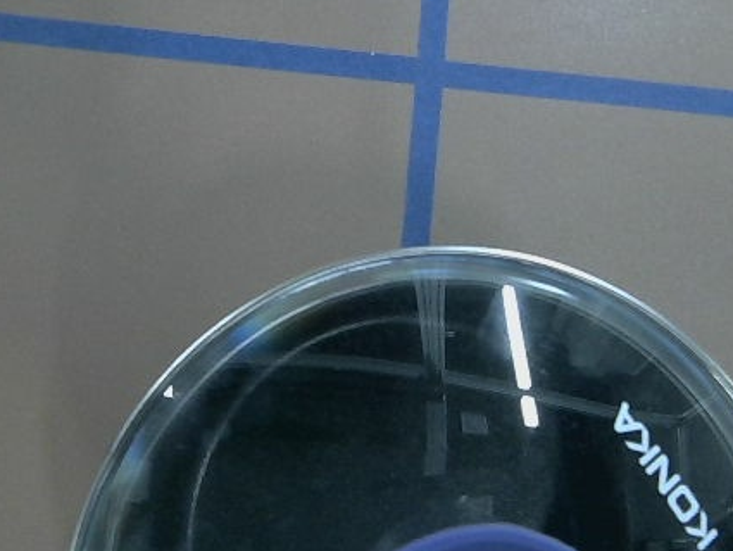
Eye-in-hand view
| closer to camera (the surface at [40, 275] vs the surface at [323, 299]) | the surface at [323, 299] |
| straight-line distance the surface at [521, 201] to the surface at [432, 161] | 0.035 m |
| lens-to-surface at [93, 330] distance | 0.277 m |
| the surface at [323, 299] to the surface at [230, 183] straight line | 0.076 m |
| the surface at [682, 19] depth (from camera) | 0.292 m |
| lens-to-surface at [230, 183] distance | 0.283 m |
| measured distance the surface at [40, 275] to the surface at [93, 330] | 0.027 m |
